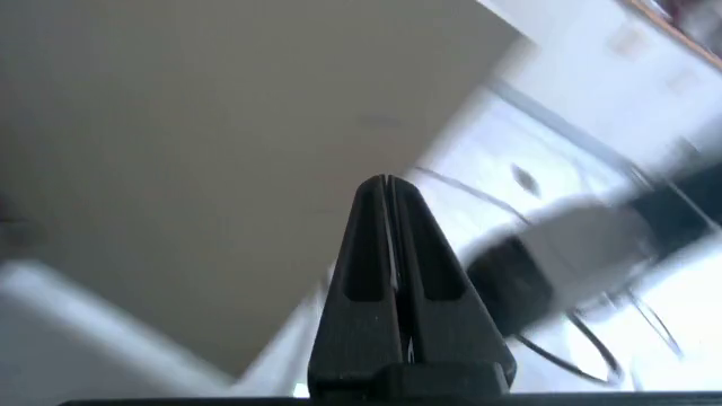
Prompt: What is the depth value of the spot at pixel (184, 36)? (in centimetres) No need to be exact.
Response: Close to 29 cm.

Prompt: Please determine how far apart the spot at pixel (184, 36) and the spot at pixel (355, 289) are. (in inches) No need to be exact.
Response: It's about 12 in.

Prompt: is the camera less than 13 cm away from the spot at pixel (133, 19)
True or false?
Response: false

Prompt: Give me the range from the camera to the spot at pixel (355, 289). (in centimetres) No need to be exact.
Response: 8 cm, roughly.

